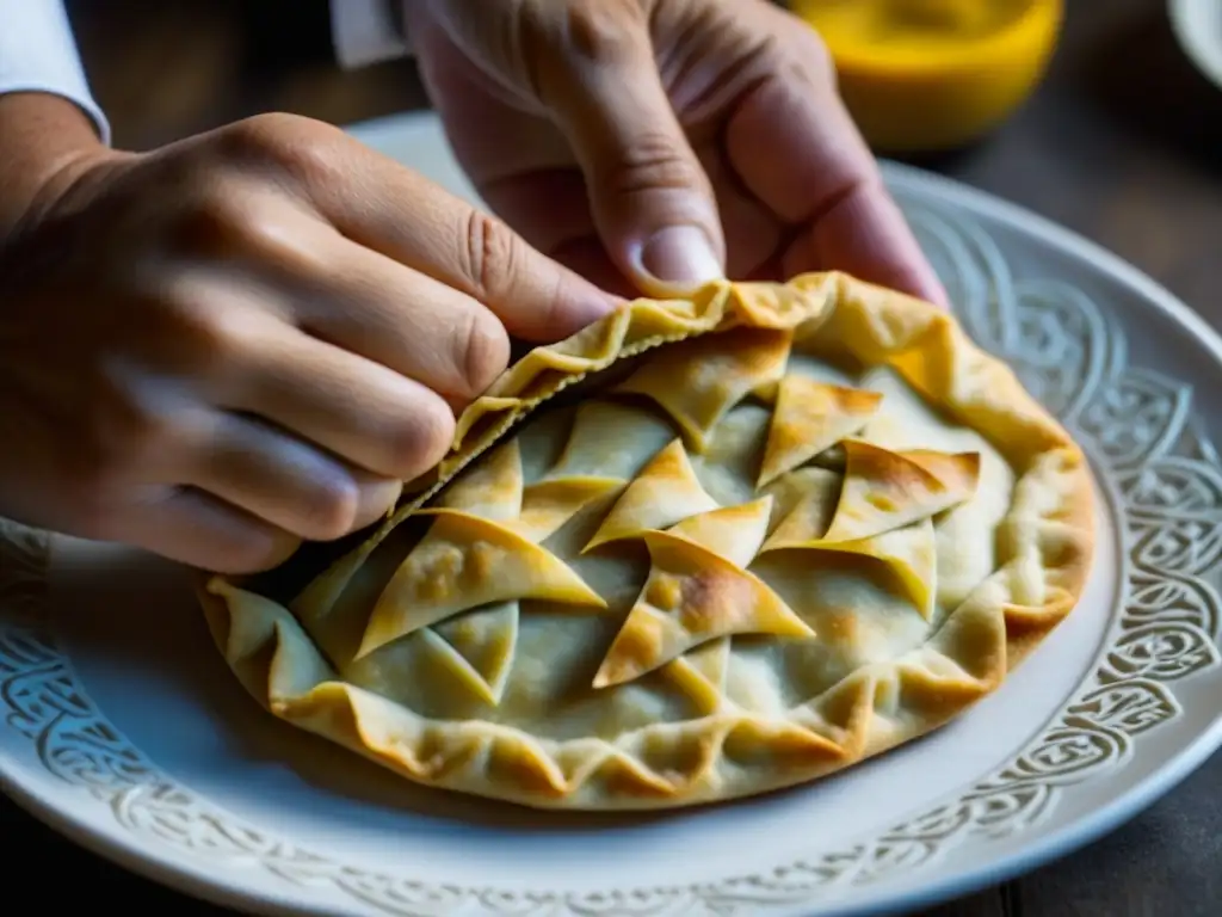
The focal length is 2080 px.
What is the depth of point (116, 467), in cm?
39.0
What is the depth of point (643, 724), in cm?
39.1
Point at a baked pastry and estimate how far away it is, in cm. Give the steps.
Position in the image: (690, 560)
Endpoints: (244, 682), (1080, 456)
Size in the image = √((1080 − 244)² + (682 − 456)²) = 866 px
Real size ≈ 17.0 cm
Depth = focal length × real size / size in the image = 2080 × 17.0 / 866 = 40.8 cm
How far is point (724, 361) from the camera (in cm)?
42.9
